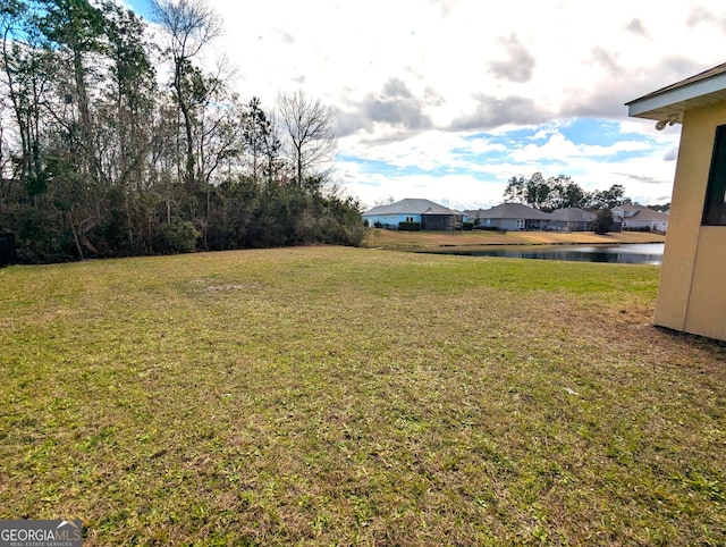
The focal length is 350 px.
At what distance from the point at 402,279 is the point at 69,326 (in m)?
6.48

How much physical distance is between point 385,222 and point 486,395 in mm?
55781

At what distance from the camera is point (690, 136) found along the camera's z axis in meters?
4.33

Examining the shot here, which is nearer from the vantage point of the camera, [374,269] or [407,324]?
[407,324]

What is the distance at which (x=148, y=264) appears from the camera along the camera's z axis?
10984mm

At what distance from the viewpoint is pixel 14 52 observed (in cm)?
1315

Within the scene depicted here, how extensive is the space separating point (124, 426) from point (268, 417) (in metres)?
0.96

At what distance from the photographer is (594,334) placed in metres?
4.59

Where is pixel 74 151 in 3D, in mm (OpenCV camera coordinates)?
(-10007, -4227, 12031)

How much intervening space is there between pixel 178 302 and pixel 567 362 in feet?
19.2

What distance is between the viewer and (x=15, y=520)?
1.66 metres

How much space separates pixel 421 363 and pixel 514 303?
11.3 ft

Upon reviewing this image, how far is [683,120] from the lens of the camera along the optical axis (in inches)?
175

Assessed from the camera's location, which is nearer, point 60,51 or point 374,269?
point 374,269

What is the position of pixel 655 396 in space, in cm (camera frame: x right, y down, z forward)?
(250, 105, 296)

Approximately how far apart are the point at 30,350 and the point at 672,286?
771cm

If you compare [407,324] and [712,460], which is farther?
[407,324]

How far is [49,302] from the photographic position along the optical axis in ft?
18.8

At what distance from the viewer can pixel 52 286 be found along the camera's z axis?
7.09 meters

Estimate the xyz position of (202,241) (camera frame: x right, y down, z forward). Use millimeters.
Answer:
(-8209, -1653, 17750)

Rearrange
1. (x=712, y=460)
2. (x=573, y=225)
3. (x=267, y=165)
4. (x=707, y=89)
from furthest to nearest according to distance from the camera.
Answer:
(x=573, y=225) → (x=267, y=165) → (x=707, y=89) → (x=712, y=460)

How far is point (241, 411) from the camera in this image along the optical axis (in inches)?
104

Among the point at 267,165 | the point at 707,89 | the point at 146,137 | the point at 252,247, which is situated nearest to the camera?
the point at 707,89
